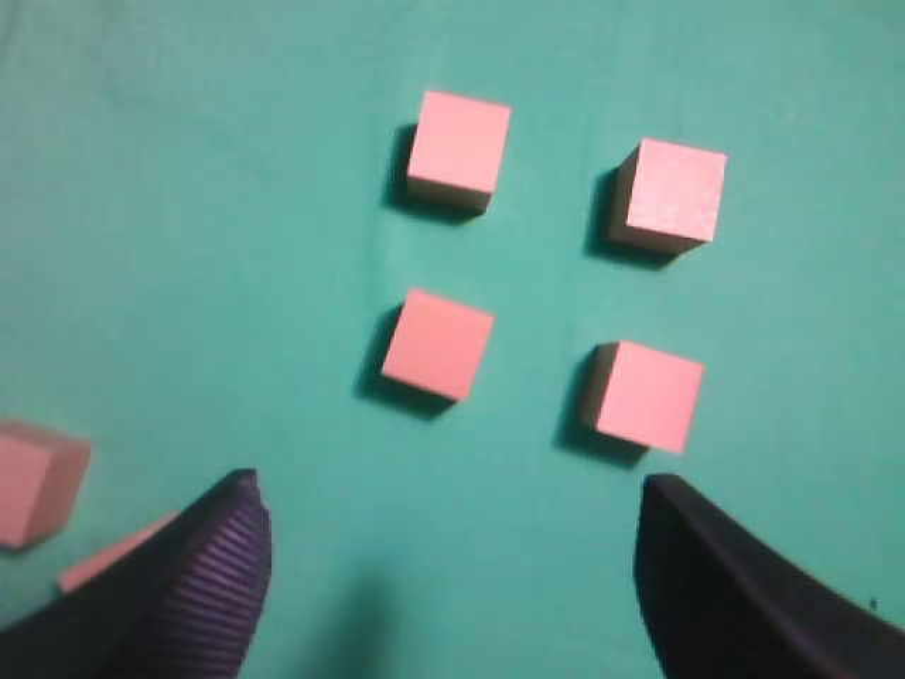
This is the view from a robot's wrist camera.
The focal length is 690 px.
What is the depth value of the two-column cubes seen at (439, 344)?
The estimated depth of the two-column cubes seen at (439, 344) from the camera is 23.2cm.
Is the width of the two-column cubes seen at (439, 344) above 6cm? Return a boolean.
False
